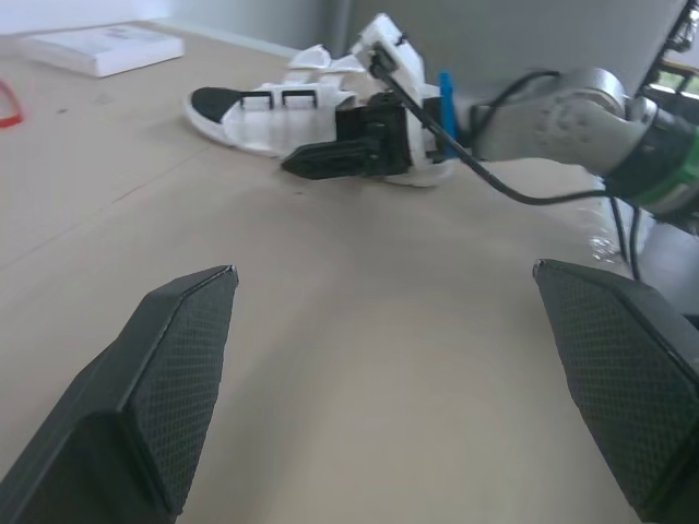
1. Estimate how far from the lens point (286, 166) is.
About 35.4 cm.
2. How much further away from here is point (188, 126) than point (296, 491)?
About 26.5 cm.
3. Measure how far point (175, 54) and point (286, 166) are from each other.
About 37.6 cm.
4. What is the depth value of point (285, 97)?
About 37.3 cm.
5. Let me know the depth of point (175, 54).
About 59.6 cm.
6. What's the depth of point (292, 425) in this frame?
About 19.3 cm.
7. What is the distance between point (292, 425) and point (188, 126), measured point to point?
About 35.0 cm.
8. distance from camera to point (43, 237)?
About 25.8 cm.
